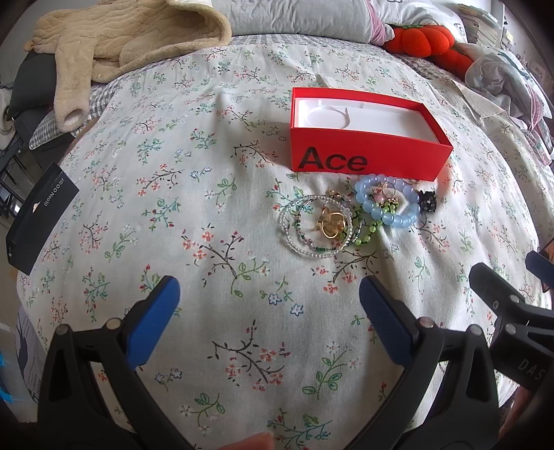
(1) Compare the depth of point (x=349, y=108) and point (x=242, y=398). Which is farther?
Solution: Point (x=349, y=108).
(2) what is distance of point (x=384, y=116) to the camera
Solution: Roughly 20.9 cm.
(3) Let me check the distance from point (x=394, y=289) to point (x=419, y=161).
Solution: Roughly 13.8 cm.
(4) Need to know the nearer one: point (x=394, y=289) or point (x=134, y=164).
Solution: Closer: point (x=394, y=289)
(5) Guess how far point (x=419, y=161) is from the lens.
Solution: That's 17.9 cm.
